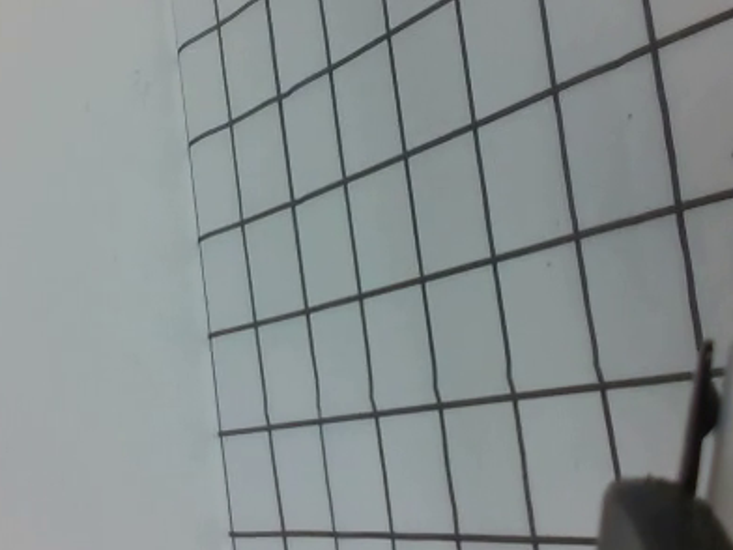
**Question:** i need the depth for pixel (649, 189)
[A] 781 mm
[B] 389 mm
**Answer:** B

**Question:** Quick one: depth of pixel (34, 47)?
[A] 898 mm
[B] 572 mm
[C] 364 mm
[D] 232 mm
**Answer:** B

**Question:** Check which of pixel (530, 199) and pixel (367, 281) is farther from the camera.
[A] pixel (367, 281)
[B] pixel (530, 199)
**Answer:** A

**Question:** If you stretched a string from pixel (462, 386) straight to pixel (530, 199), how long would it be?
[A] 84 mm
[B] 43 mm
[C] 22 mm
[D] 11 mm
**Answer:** A

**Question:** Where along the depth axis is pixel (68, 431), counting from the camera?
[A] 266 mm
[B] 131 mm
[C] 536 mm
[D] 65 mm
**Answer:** C

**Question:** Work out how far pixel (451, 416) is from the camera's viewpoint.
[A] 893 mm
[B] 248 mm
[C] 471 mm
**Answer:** C

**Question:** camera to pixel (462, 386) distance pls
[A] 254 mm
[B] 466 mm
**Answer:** B

